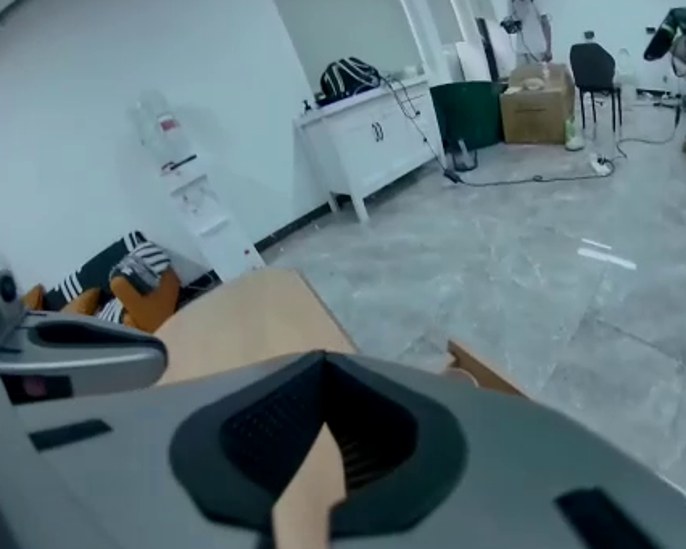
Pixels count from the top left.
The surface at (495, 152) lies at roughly 177.5 cm from the camera.
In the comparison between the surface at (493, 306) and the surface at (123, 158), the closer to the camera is the surface at (493, 306).
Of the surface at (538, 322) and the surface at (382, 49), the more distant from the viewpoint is the surface at (382, 49).
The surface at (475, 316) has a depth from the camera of 81.3 cm.
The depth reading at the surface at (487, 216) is 120.0 cm.
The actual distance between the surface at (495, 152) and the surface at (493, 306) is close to 170.4 cm.
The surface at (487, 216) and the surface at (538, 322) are 70.9 cm apart.
